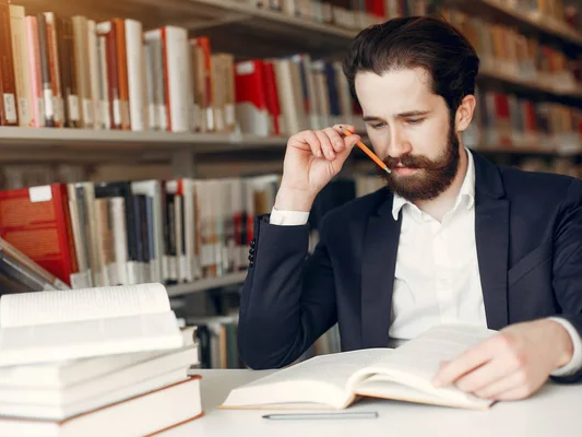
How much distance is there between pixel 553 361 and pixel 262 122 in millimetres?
1490

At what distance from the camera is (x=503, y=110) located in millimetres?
4072

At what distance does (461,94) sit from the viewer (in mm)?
1683

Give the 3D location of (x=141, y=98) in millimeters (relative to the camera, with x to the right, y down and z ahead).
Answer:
(-373, -298, 1892)

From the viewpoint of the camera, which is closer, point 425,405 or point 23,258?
point 425,405

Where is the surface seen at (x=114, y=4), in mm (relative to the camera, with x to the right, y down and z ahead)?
(-485, -586, 2082)

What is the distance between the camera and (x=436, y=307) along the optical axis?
1.55m

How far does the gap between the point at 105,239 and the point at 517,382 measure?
112 cm

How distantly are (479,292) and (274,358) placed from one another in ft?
1.43

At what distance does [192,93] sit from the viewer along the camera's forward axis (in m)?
2.07

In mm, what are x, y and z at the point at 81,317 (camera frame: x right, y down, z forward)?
(-259, 122, 937)

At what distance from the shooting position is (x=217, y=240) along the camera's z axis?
6.99 feet

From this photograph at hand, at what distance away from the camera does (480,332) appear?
1.11m

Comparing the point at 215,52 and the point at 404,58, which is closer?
the point at 404,58

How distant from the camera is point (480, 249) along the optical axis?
1.49 meters

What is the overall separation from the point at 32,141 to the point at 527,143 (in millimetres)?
3278

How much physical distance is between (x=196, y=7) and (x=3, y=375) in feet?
4.90

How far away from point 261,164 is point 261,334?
1.80 m

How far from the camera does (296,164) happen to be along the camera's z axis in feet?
4.90

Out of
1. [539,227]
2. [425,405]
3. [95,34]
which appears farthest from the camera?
[95,34]

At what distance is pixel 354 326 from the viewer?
5.21 ft

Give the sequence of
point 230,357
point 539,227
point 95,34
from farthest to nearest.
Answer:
point 230,357 → point 95,34 → point 539,227

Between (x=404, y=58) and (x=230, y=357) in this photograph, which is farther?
(x=230, y=357)
